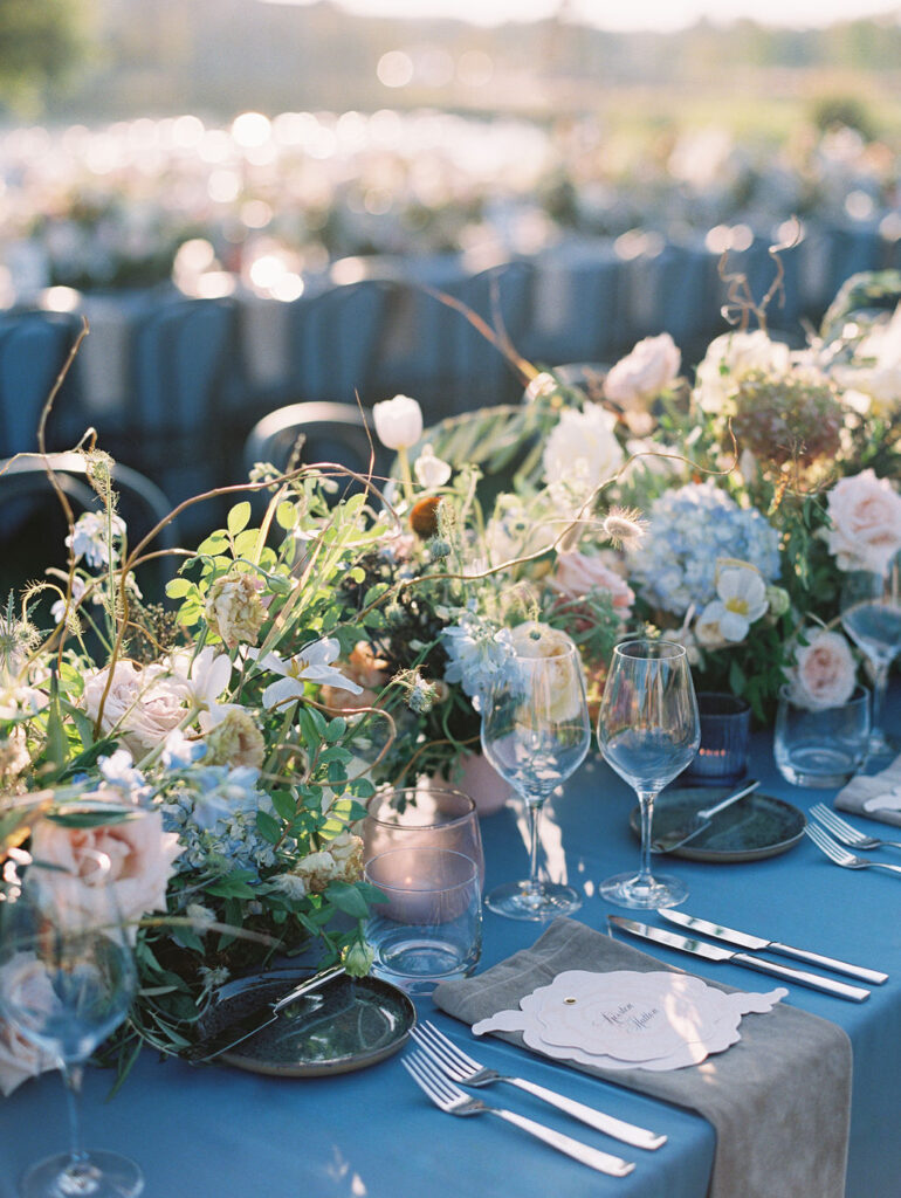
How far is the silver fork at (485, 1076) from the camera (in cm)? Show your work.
Edge pixels: (412, 1033), (655, 1150)
Actual size parallel to the image plane ≈ 19.4 cm
Apparent size = sqrt((655 - 412)^2 + (1150 - 1033)^2) = 270 px
Focal length ≈ 1310 px
Distance from the camera = focal length * actual size / apparent size = 1310 * 19.4 / 270 = 94.1 cm
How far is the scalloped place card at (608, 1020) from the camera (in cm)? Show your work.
Edge pixels: (496, 1012), (768, 1012)
Actual size parallel to the image plane ≈ 21.0 cm
Apparent size = 768 - 496 = 272 px
Distance from the camera = focal length * actual size / apparent size = 1310 * 21.0 / 272 = 101.1 cm
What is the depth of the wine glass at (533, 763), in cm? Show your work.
Edge pixels: (534, 621), (534, 920)
Actual size parallel to the image plane ≈ 26.4 cm
Apparent size = 920 - 621 = 299 px
Distance from the camera = focal length * actual size / apparent size = 1310 * 26.4 / 299 = 115.7 cm
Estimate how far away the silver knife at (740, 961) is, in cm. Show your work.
Edge pixels: (608, 921), (867, 999)
Actual size parallel to the image plane ≈ 22.9 cm
Apparent size = sqrt((867 - 608)^2 + (999 - 921)^2) = 270 px
Distance from the camera = focal length * actual size / apparent size = 1310 * 22.9 / 270 = 111.1 cm
